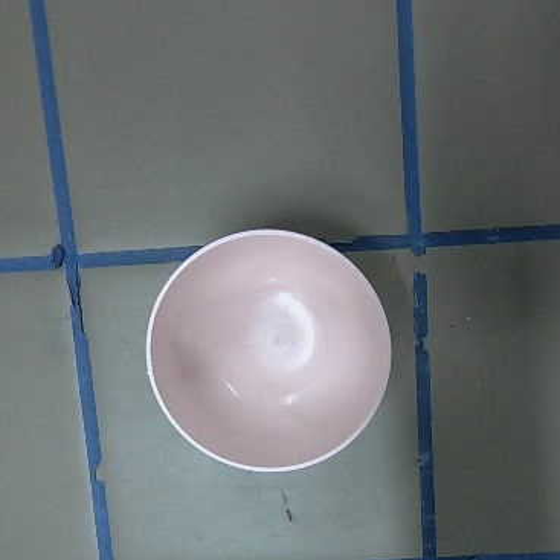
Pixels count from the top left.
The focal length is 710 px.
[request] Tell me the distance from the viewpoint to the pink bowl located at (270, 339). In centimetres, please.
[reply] 48.8 cm
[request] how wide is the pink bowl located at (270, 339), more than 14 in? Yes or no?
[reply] no
